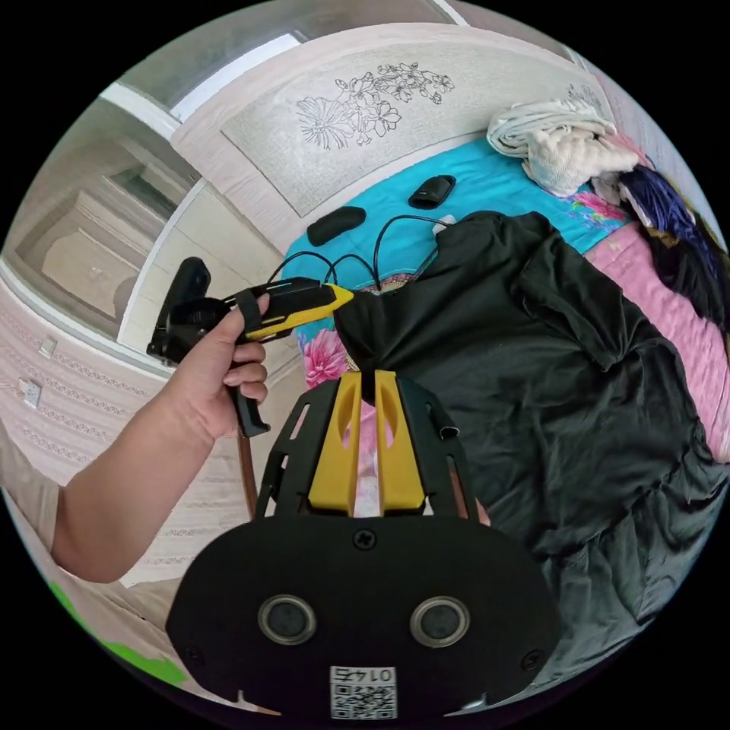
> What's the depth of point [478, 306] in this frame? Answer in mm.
It's 248 mm away.
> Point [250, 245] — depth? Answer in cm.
Estimated at 63.5 cm.
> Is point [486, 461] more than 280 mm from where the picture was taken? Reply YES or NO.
NO
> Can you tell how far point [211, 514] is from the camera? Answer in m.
Approximately 0.823 m.
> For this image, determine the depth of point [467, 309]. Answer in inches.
Maybe 9.9 in.
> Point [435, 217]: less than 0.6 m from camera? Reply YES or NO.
YES
